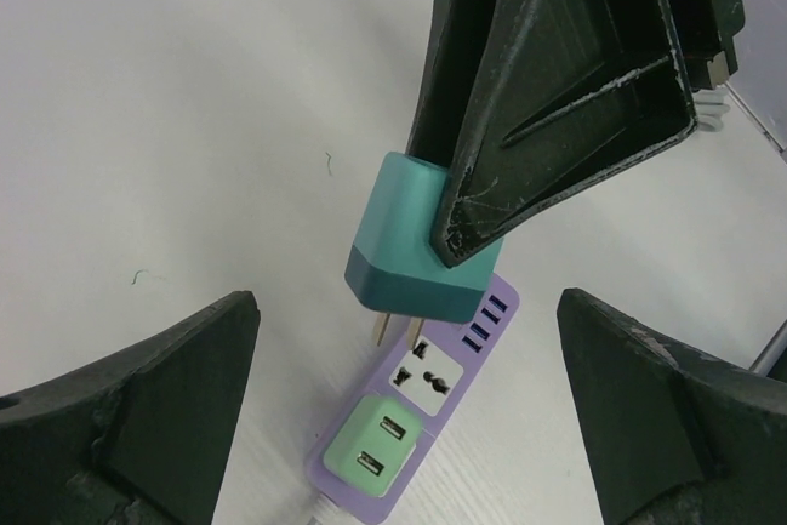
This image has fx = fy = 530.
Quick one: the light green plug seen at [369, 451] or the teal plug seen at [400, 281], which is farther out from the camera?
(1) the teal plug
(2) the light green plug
(2) the light green plug
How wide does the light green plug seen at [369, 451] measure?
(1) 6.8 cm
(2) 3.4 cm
(2) 3.4 cm
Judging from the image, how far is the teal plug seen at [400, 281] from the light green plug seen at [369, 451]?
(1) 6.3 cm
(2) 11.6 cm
(2) 11.6 cm
